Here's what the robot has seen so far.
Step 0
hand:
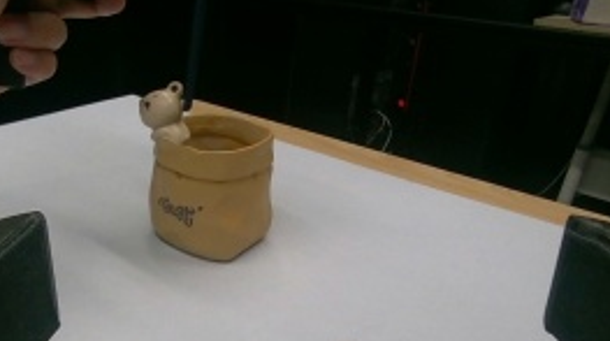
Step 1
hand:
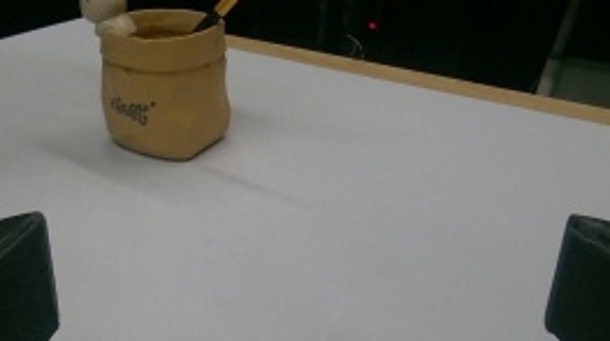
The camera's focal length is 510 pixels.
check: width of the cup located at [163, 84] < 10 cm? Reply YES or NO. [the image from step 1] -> YES
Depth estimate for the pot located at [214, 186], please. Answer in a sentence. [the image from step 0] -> The camera is 30.4 cm from the pot located at [214, 186].
